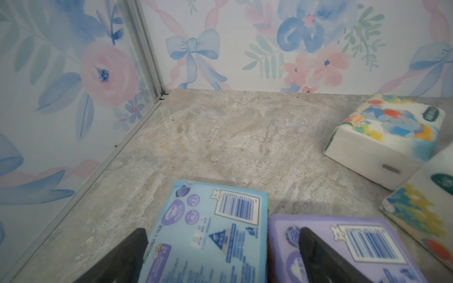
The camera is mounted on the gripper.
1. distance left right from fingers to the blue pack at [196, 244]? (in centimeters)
About 2.0 cm left, I think.
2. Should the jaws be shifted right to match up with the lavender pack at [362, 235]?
Yep
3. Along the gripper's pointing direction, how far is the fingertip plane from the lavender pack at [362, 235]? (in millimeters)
That'd be 14 mm.
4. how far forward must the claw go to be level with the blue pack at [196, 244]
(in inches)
Around 0.4 in to go.
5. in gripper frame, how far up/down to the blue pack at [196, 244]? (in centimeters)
Move the gripper 2.7 cm down.
